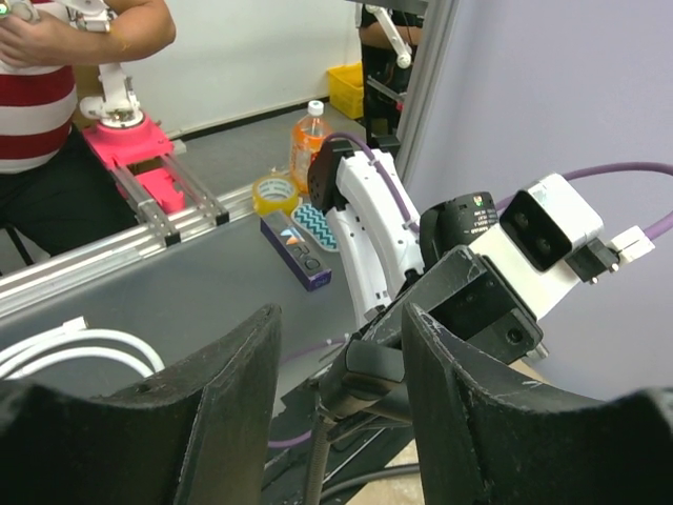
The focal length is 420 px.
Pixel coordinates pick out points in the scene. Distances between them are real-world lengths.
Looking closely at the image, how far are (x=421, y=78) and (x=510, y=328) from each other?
0.536m

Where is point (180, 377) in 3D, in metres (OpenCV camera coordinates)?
(-0.032, 0.023, 0.080)

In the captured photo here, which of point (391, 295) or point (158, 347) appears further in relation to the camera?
point (158, 347)

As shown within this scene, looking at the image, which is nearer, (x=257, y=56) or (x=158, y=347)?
(x=158, y=347)

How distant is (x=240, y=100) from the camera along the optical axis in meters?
2.513

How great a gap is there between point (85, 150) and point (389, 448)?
0.936 m

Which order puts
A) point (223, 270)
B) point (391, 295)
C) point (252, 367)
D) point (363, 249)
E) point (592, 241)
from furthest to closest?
point (223, 270) > point (363, 249) > point (391, 295) > point (592, 241) > point (252, 367)

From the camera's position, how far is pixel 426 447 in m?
0.102

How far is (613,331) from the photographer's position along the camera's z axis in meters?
0.610

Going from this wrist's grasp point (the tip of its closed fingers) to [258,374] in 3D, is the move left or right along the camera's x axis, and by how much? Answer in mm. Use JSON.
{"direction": "left", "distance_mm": 21}

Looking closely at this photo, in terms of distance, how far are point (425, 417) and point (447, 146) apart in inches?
26.06

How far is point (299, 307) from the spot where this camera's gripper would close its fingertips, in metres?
0.596

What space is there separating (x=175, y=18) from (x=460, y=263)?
2294 mm

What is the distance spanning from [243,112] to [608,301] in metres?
2.435

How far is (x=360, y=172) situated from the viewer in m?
0.470

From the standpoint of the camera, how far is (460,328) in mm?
250

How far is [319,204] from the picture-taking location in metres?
0.555

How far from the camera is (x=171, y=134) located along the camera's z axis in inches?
93.20

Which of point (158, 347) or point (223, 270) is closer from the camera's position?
point (158, 347)

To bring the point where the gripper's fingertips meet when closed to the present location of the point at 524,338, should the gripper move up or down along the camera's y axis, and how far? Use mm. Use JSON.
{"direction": "down", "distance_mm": 24}

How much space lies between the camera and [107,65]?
2.754 feet

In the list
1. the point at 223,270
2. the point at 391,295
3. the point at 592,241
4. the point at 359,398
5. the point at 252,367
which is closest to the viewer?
the point at 252,367

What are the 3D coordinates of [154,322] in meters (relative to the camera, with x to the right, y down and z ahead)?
(-0.316, 0.105, 0.681)

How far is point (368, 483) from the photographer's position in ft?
1.826

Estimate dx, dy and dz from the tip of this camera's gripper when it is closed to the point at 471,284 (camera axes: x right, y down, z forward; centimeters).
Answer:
(7.7, -0.3, 9.6)

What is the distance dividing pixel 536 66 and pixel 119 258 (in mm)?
750

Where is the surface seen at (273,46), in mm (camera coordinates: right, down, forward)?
(-416, -1242, 2408)
